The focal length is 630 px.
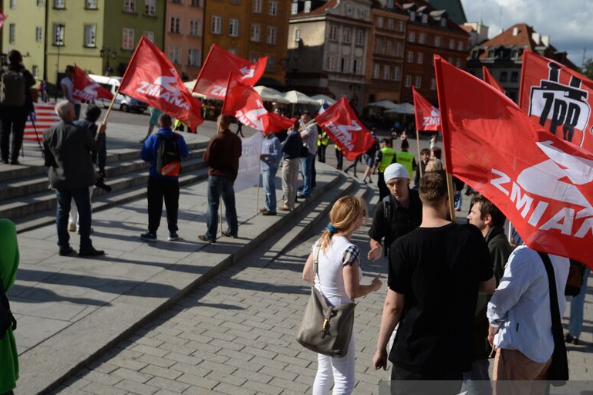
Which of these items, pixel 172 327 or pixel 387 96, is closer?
pixel 172 327

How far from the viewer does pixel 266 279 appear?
941cm

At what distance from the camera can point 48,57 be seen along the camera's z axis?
171 feet

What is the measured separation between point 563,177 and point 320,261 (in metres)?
1.79

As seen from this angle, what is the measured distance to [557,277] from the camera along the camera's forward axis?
4.45m

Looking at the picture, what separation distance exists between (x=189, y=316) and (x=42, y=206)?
5030 millimetres

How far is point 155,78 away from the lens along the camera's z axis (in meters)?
9.87

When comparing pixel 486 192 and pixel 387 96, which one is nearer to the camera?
pixel 486 192

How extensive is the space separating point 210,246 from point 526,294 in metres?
6.83

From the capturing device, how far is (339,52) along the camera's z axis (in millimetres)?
67351

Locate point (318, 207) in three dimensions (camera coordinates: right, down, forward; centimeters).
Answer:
(57, 24, 1619)

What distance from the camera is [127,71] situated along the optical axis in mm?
9801

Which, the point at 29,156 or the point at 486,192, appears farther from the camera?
the point at 29,156

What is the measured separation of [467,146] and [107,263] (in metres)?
5.86

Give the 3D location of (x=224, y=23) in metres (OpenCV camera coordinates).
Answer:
(-6.52, -15.98, 57.94)

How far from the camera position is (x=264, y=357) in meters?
6.41

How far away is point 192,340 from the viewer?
6663 mm

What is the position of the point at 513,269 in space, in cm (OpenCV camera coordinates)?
(142, 47, 406)

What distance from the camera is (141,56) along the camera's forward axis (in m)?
10.1

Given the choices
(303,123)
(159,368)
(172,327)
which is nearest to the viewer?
(159,368)

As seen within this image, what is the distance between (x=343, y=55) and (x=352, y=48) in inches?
61.3

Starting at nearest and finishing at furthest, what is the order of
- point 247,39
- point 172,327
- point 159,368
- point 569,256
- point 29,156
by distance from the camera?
point 569,256 < point 159,368 < point 172,327 < point 29,156 < point 247,39

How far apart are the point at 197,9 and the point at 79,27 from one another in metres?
10.5
